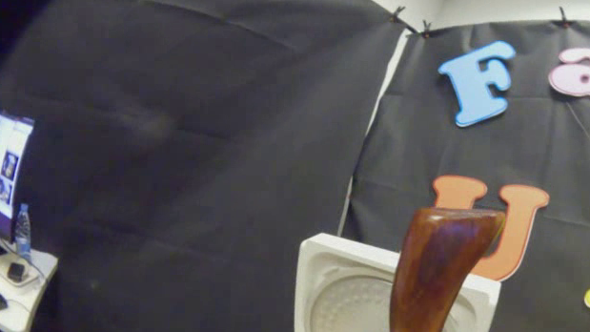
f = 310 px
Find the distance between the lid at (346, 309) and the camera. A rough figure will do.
As far as I can tell, the lid at (346, 309) is 33 centimeters from the camera.
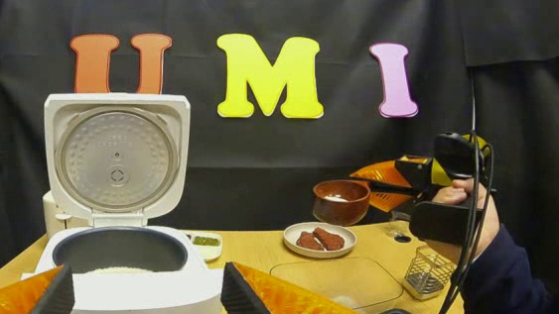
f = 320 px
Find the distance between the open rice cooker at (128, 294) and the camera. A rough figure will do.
As far as I can tell, the open rice cooker at (128, 294) is 25 centimeters from the camera.
